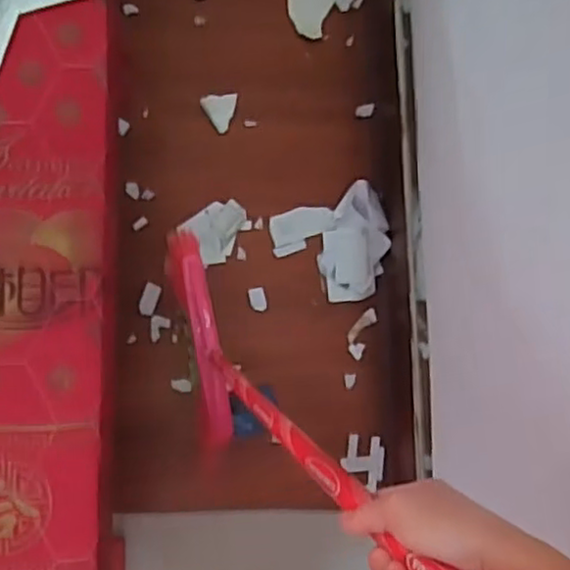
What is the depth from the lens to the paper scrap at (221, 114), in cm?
125.0
